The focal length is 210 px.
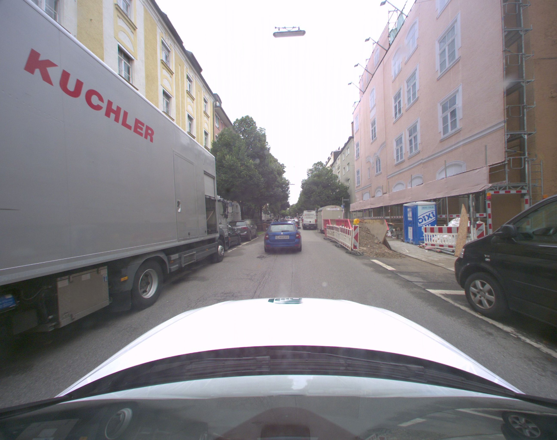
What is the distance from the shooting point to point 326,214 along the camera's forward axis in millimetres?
21116

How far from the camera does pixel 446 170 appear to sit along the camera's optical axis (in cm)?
1131

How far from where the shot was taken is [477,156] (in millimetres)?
9424

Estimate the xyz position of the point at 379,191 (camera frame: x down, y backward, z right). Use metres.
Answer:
(-2.59, -20.09, 9.39)

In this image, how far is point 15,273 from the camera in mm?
1935

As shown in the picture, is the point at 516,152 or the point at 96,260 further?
the point at 516,152

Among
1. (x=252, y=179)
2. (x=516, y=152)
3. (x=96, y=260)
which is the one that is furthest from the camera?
(x=252, y=179)

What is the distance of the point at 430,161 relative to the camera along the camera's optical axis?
499 inches

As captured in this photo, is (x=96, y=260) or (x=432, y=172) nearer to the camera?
(x=96, y=260)

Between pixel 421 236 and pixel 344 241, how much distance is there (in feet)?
13.9

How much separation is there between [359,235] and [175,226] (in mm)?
9031

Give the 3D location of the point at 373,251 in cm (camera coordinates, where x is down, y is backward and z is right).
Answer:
(147, -944, 411)

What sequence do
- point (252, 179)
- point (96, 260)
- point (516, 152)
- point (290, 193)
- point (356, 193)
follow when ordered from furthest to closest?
point (290, 193) > point (356, 193) > point (252, 179) > point (516, 152) > point (96, 260)

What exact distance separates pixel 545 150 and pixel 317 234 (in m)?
14.7

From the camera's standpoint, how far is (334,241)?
44.1 ft

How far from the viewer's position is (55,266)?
2270mm

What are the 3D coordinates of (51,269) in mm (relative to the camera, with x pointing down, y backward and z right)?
(528, -2190, -2422)

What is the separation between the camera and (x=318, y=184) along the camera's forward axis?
113ft

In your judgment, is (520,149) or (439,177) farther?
(439,177)

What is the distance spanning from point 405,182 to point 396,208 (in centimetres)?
525

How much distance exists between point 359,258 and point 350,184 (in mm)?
29077

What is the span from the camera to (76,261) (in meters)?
2.51

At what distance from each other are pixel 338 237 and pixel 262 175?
10.9 metres
